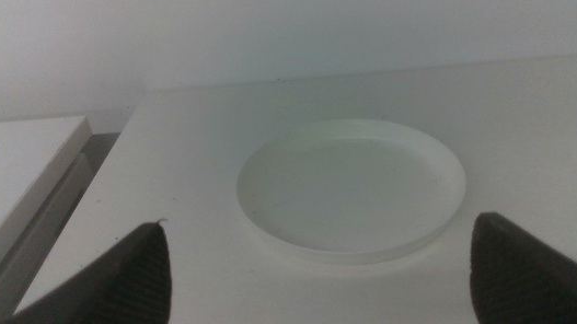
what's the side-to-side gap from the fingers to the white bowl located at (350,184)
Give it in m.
Right by 0.035 m
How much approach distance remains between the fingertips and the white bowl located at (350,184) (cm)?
Roughly 26.9 cm
